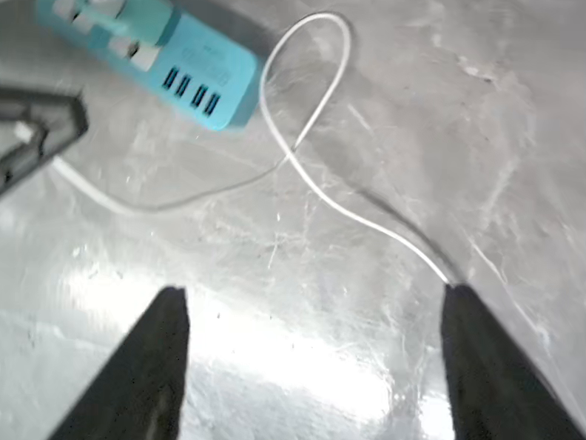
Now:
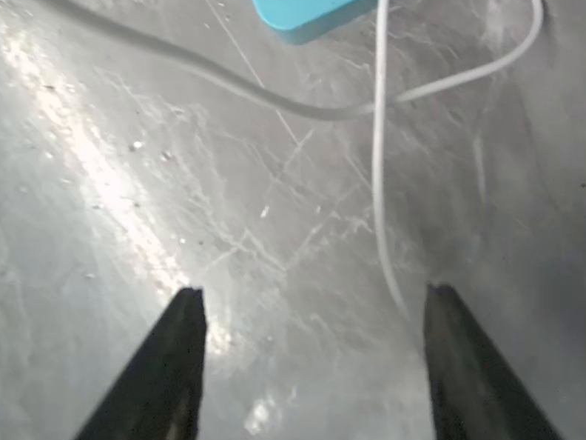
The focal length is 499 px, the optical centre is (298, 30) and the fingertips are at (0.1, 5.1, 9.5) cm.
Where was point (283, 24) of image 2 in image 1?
[223, 123]
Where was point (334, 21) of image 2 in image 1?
[249, 104]
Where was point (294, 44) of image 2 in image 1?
[241, 128]
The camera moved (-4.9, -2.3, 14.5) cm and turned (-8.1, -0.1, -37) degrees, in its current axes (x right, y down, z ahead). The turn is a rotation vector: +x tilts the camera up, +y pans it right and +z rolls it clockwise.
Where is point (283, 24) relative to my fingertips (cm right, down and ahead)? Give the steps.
Same point in image 1: (223, 123)
Lens distortion: small, but non-square pixels can throw off triangulation
Estimated depth ≈ 15.6 cm
Right of the camera = (x − centre x) × depth ÷ focal length = (283 − 298) × 15.6 ÷ 499 = -0.5 cm
Down from the camera = (y − centre y) × depth ÷ focal length = (24 − 30) × 15.6 ÷ 499 = -0.2 cm
Offset = (right, down, depth) − fingertips = (-0.5, -0.2, 15.6) − (0.1, 5.1, 9.5) = (-0.6, -5.3, 6.1) cm
Would the fingertips close on that exact spot? no
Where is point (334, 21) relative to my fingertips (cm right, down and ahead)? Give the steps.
Same point in image 1: (249, 104)
Lens distortion: small
With the camera's turn undone = (249, 104) rotated by (8.1, 0.1, 37) degrees = (238, -6)
Disparity in x = 238 − 334 = -96 px
Pixels from centre = 238 − 298 = -60 px
Depth = (focal length × move right − pixels from centre × move ahead) ÷ disparity = (499 × (-4.9) − (-60) × 14.5) ÷ (-96) = (-2445.1 − (-870)) ÷ (-96) = -1575.1 ÷ (-96) = 16.4 cm
Right of the camera = (x − centre x) × depth ÷ focal length = (334 − 298) × 16.4 ÷ 499 = 1.2 cm
Down from the camera = (y − centre y) × depth ÷ focal length = (21 − 30) × 16.4 ÷ 499 = -0.3 cm
Offset = (right, down, depth) − fingertips = (1.2, -0.3, 16.4) − (0.1, 5.1, 9.5) = (1.1, -5.4, 6.9) cm
Would the fingertips close on that exact spot? no
